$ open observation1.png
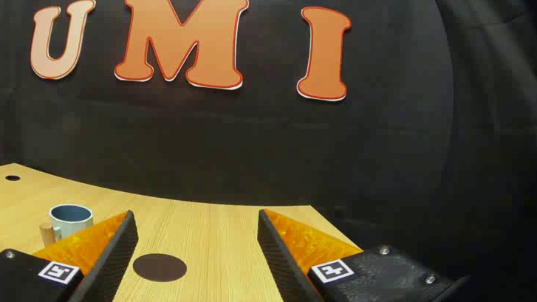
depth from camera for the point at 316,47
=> approximately 60.0 cm
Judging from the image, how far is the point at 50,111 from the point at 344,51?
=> approximately 94.4 cm
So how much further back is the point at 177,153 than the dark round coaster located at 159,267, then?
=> approximately 27.5 cm
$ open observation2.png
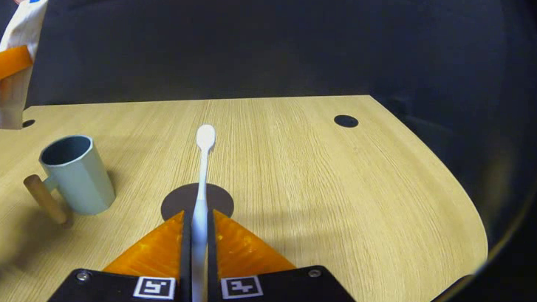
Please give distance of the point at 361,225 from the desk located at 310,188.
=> approximately 9.6 cm
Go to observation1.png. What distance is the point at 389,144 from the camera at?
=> approximately 73.0 cm
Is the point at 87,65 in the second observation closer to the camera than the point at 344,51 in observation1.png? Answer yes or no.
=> yes
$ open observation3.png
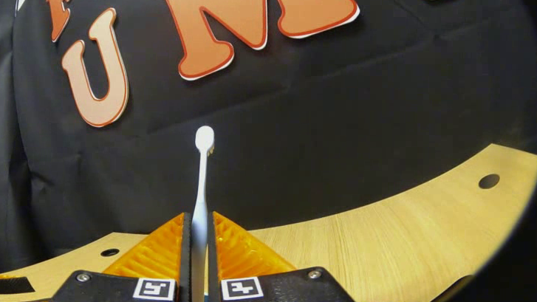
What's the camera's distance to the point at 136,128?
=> approximately 46.9 cm
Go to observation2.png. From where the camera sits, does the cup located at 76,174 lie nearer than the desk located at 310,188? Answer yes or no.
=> yes
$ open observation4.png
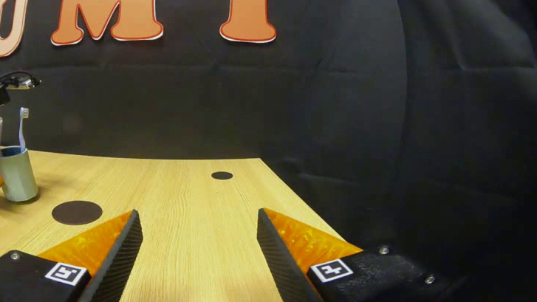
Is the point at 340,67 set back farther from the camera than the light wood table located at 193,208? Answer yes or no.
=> yes
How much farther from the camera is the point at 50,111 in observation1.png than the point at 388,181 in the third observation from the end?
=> 15.9 cm
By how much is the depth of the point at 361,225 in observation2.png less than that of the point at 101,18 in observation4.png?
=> 14.7 cm
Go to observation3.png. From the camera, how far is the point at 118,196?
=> approximately 53.3 cm
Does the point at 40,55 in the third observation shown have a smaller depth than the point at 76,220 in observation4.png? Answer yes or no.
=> no
